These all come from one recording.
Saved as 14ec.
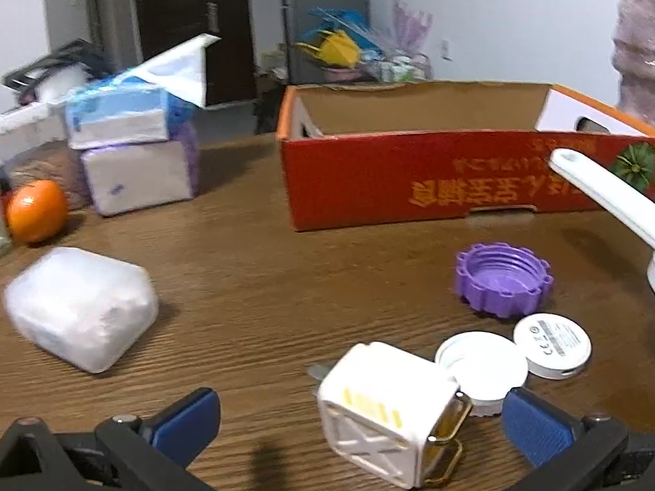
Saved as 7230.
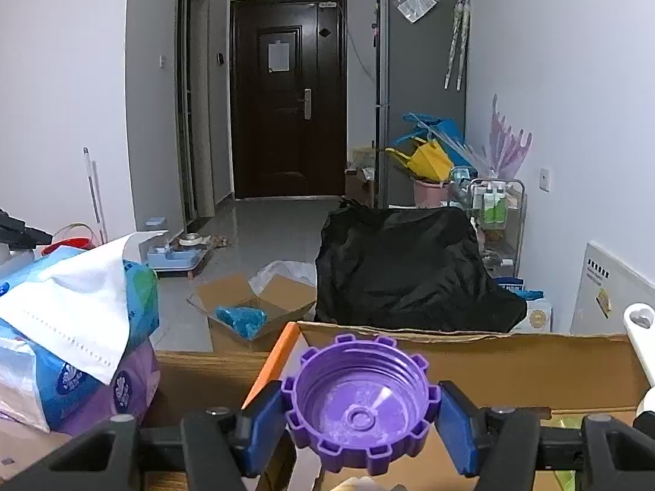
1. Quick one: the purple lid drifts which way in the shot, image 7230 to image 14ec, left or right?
right
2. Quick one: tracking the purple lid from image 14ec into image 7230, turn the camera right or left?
left
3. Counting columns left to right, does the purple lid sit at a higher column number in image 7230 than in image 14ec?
no
